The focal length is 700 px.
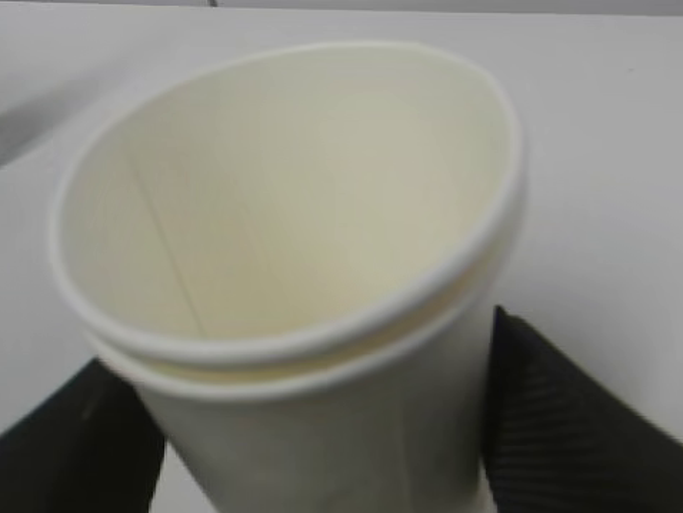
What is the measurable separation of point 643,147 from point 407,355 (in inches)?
7.39

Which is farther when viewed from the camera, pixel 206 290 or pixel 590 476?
pixel 206 290

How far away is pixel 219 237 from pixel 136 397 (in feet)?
0.145

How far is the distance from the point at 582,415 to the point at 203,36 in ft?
1.279

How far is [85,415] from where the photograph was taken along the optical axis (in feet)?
0.288

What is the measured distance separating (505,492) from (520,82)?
215mm

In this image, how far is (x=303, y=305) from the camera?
157mm

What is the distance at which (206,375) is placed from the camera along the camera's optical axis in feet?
0.262

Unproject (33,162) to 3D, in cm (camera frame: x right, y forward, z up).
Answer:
(-14.7, 33.2, 4.5)

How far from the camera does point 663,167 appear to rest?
0.226 m

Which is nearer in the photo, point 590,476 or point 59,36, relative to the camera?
point 590,476

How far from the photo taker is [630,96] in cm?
26.3

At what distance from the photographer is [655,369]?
6.59 inches

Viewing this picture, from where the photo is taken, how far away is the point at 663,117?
0.813 feet

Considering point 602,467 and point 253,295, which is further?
point 253,295

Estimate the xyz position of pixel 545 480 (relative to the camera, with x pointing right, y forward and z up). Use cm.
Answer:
(2.7, 9.7, -3.0)

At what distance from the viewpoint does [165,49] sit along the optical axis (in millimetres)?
424

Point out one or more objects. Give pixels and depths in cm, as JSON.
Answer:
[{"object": "cup", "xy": [299, 255], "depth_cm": 15.0}]
